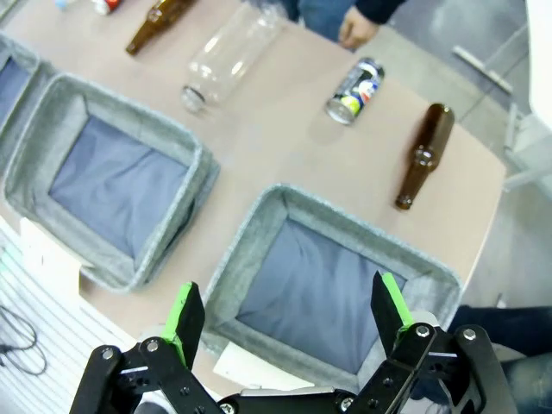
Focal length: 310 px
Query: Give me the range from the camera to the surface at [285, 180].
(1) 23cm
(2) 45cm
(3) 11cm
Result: 2
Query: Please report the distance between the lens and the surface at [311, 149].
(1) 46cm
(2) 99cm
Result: 1
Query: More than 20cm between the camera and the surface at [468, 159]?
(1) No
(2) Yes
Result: 2
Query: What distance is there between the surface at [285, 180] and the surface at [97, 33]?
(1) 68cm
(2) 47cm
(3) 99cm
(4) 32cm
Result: 2
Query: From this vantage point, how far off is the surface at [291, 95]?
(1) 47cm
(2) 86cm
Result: 1
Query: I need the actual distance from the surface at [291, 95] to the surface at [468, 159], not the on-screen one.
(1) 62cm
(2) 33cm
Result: 2
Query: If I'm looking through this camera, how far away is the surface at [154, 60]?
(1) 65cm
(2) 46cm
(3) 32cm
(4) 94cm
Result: 2
